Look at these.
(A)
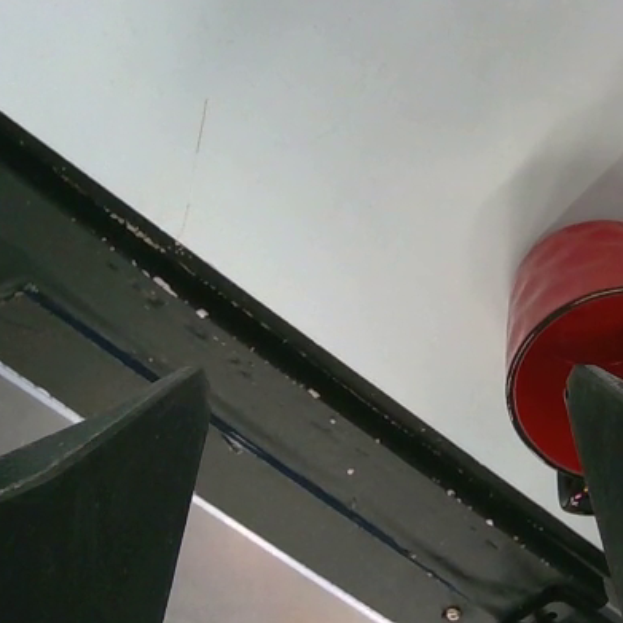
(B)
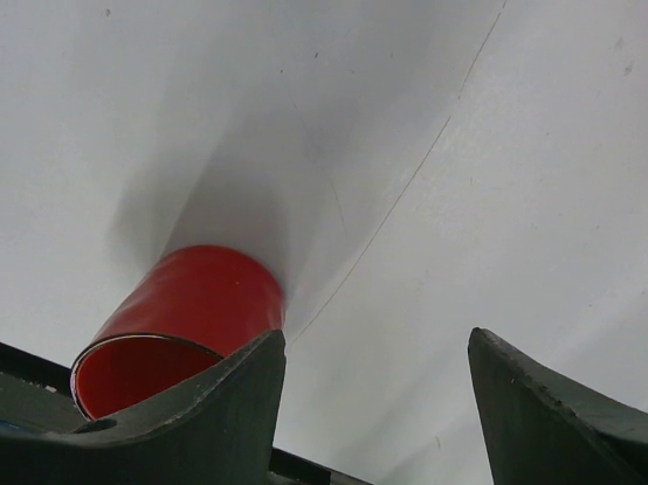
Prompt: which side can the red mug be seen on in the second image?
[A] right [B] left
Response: [B] left

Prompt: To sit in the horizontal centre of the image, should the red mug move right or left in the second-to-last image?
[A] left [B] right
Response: [A] left

